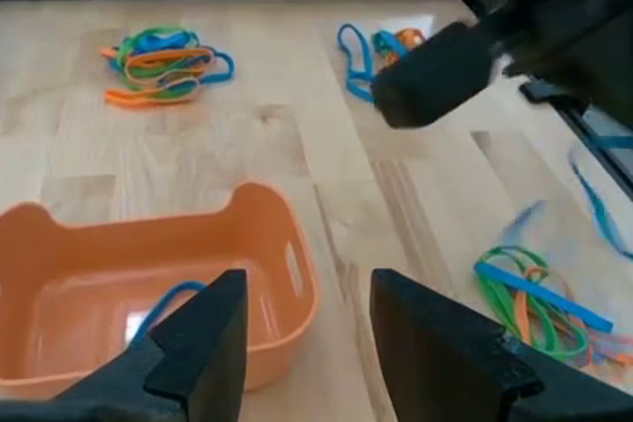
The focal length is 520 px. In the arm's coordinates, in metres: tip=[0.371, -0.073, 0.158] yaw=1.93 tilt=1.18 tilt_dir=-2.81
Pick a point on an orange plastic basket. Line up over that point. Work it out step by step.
Orange plastic basket: at (53, 261)
Where the gripper would land: below the image
Error right in the image ≈ -0.119 m
Error up in the image ≈ 0.124 m
Image right, in the arm's axes = (cos(yaw), sin(yaw)) = (cos(1.93), sin(1.93)) = (-0.352, 0.936)
Image up, in the arm's axes = (-sin(yaw), cos(yaw)) = (-0.936, -0.352)
Move = error right · image right + error up · image up = -0.119 · (-0.352, 0.936) + 0.124 · (-0.936, -0.352) = (-0.074, -0.155) m
Target = tip + move = (0.371, -0.073) + (-0.074, -0.155) = (0.297, -0.228) m
Distance to move = √((-0.074)² + (-0.155)²) = 0.172 m
Already lined up (within 0.02 m)? 0.172 ≥ 0.02, so no
